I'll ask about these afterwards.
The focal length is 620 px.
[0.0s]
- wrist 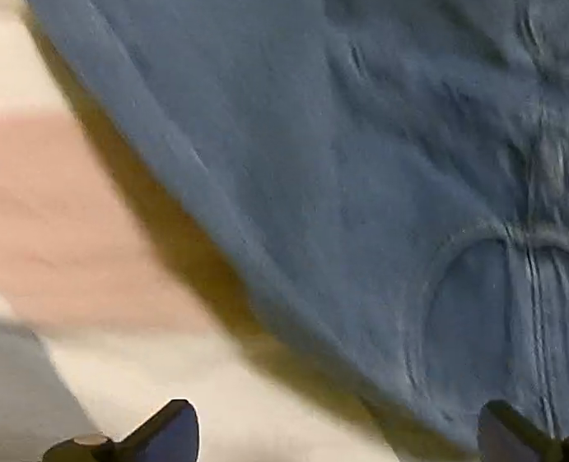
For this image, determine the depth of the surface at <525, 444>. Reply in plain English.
Its depth is about 0.105 meters.
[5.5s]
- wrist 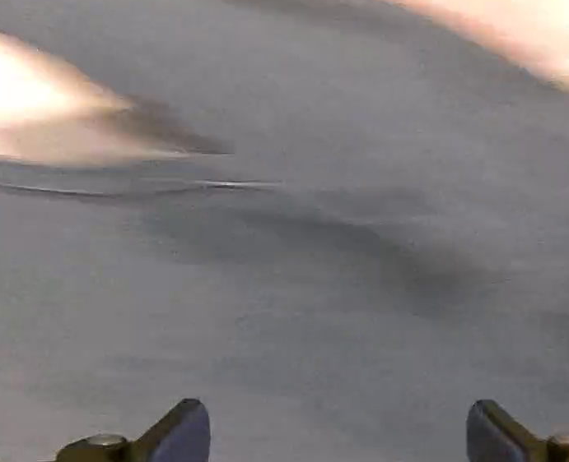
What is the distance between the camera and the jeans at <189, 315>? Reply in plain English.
Roughly 0.312 meters from the viewpoint.
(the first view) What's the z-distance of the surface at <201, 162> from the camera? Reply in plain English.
0.278 meters, roughly.
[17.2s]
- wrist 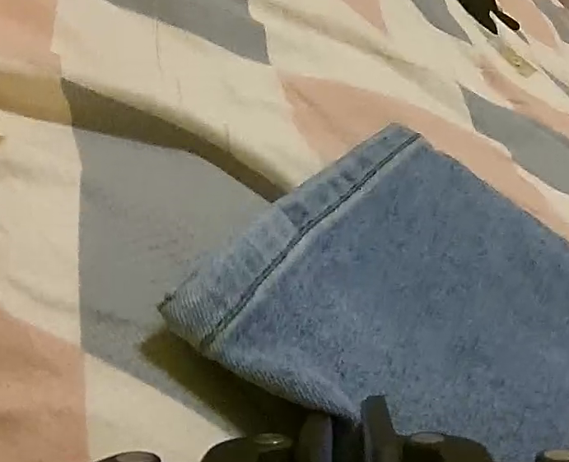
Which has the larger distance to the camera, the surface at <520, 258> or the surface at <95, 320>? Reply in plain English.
The surface at <520, 258>, it's more distant.
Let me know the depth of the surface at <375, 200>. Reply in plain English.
I'd estimate 0.220 meters.
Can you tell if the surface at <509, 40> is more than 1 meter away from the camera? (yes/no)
No.
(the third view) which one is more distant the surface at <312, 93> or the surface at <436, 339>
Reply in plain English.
The surface at <312, 93>, I'd say.
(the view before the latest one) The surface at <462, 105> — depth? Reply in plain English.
Looks like 0.453 meters.
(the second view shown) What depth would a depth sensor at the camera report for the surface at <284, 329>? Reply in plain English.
Around 0.318 meters.
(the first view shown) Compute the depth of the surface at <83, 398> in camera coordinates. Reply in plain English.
I'd say 0.247 meters.
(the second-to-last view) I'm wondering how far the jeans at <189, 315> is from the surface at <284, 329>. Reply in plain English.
~0.050 meters
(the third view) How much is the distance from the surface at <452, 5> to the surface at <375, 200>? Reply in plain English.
Around 0.420 meters.
